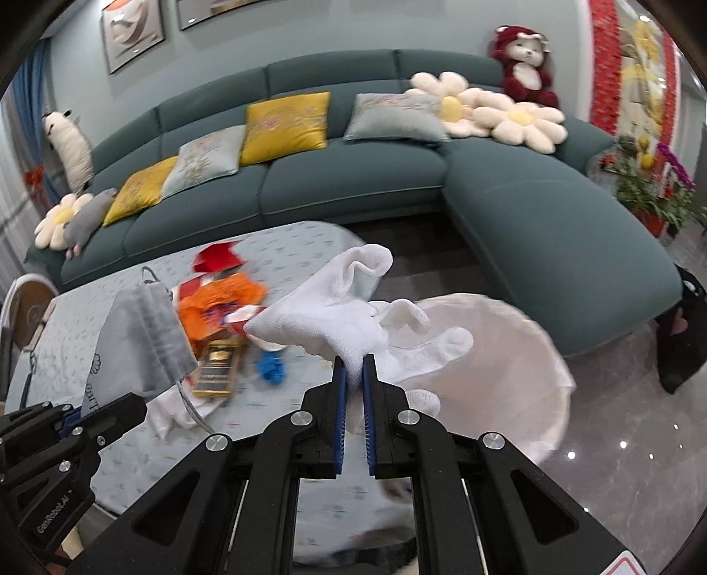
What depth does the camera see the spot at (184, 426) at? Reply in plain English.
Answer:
The camera is separated from the spot at (184, 426) by 27.8 centimeters.
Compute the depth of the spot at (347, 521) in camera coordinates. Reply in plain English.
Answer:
Looking through the camera, the spot at (347, 521) is about 20.5 centimeters away.
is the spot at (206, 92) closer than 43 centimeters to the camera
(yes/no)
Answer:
No.
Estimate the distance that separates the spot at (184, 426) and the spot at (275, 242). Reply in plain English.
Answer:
The straight-line distance between the spot at (184, 426) and the spot at (275, 242) is 38.6 centimeters.
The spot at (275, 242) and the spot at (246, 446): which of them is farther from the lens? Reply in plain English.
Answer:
Between the spot at (275, 242) and the spot at (246, 446), the more distant from the lens is the spot at (275, 242).
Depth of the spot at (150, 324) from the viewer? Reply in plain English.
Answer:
In camera coordinates, the spot at (150, 324) has a depth of 12.5 centimeters.
